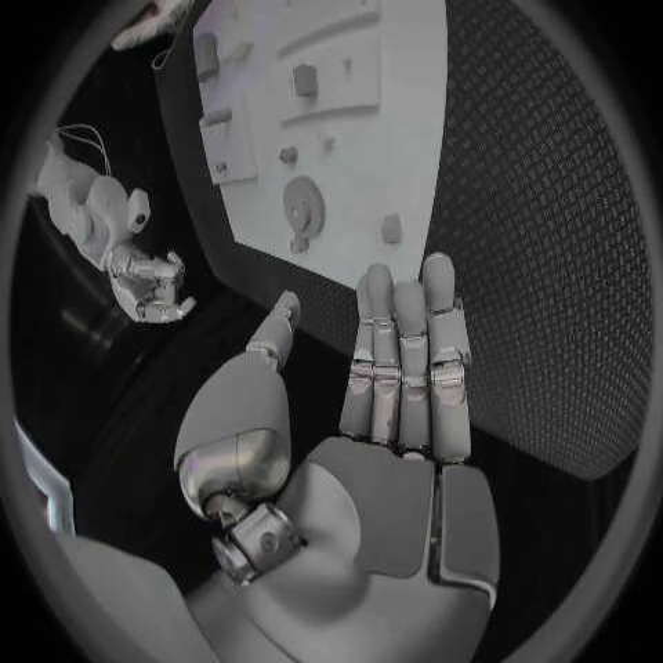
Q: Estimate how far from the lens the surface at 185,365 is. A rough figure will do.
A: I'd say 33 inches.
Q: Estimate how far from the lens the surface at 489,224 is. A rough figure will do.
A: I'd say 4 inches.
Q: Estimate how far from the lens the surface at 234,299 is. A rough figure will do.
A: I'd say 44 inches.
Q: Estimate how far from the lens the surface at 290,158 is. A rough figure will do.
A: I'd say 7 inches.
Q: Estimate how far from the lens the surface at 464,250 is. A rough figure will do.
A: I'd say 5 inches.
